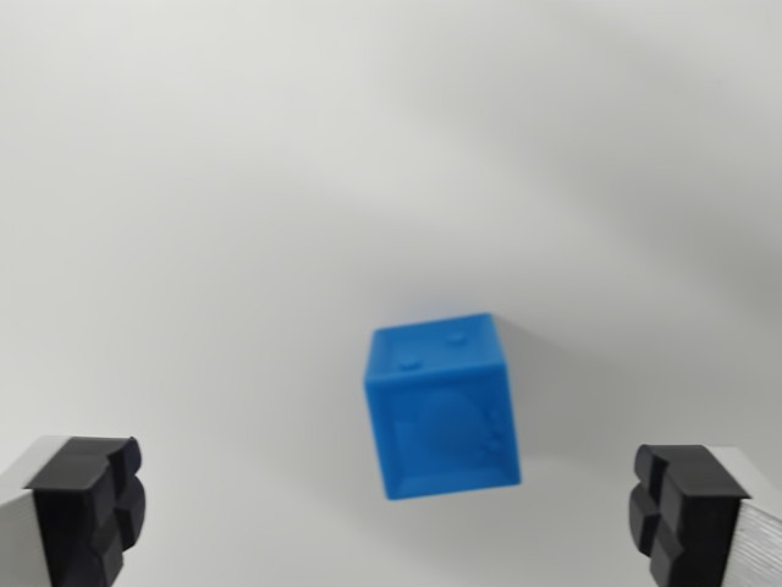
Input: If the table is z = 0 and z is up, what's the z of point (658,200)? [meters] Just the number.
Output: 0.000
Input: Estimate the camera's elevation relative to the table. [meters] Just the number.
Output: 0.259
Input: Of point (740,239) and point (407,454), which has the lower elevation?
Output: point (740,239)
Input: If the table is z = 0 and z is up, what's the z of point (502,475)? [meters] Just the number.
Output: 0.052
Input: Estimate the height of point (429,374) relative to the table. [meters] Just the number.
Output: 0.049
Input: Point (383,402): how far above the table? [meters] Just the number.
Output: 0.050
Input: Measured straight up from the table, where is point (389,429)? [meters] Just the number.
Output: 0.050
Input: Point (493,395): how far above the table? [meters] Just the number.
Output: 0.050
